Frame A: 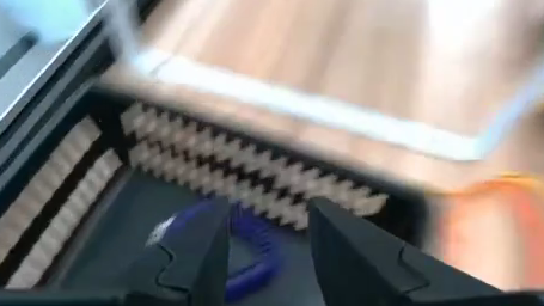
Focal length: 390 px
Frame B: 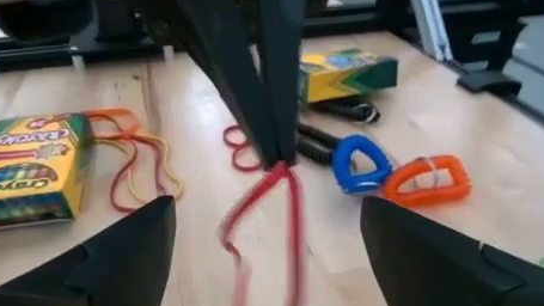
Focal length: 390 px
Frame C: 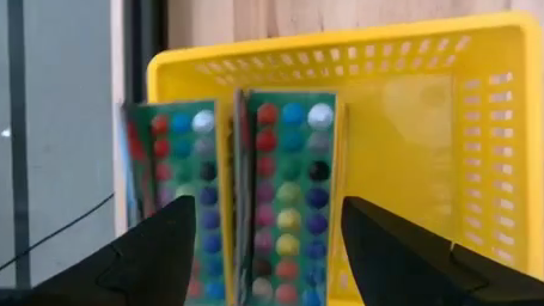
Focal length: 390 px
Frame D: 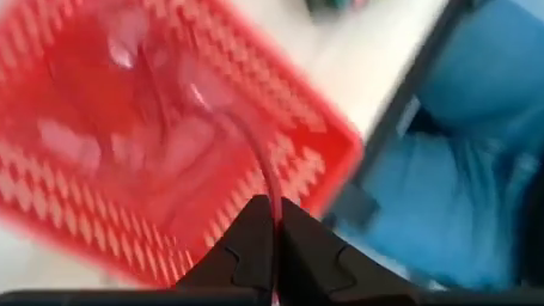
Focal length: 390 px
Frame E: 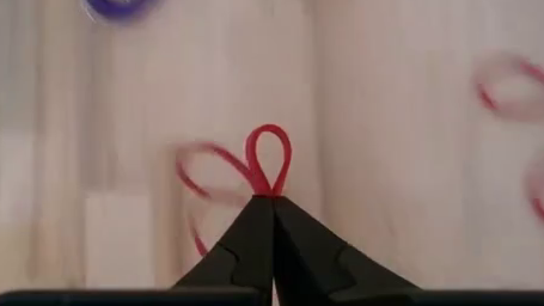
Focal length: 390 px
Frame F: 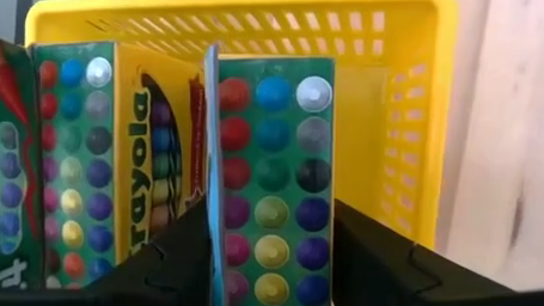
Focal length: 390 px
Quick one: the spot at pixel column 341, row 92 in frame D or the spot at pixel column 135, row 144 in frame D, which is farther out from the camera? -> The spot at pixel column 341, row 92 in frame D sits farther back.
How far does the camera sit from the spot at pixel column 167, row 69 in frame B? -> The depth is 0.442 m.
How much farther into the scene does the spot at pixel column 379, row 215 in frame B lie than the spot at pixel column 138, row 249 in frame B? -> It's 0.022 m farther away.
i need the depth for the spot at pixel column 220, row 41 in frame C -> 0.227 m or so.
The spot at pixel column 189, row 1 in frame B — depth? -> Approximately 0.110 m.
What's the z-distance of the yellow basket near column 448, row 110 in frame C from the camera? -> The yellow basket near column 448, row 110 in frame C sits about 0.201 m away.
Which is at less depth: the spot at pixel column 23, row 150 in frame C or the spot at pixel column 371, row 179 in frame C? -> I'd say the spot at pixel column 371, row 179 in frame C.
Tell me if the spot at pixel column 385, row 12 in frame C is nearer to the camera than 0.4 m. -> yes
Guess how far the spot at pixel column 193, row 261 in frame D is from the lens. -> About 0.211 m.
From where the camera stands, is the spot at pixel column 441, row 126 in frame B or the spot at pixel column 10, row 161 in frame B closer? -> The spot at pixel column 10, row 161 in frame B is closer to the camera.
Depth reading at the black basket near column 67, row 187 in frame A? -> Looks like 0.170 m.
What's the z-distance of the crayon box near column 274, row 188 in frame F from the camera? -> About 0.081 m.
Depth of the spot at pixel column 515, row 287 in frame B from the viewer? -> Approximately 0.062 m.
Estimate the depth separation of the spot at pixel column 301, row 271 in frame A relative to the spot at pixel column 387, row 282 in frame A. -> The spot at pixel column 301, row 271 in frame A is 0.119 m farther back.
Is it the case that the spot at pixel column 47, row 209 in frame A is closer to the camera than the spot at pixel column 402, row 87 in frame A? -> yes
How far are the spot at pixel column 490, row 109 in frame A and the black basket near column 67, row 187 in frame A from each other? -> Somewhere around 0.246 m.
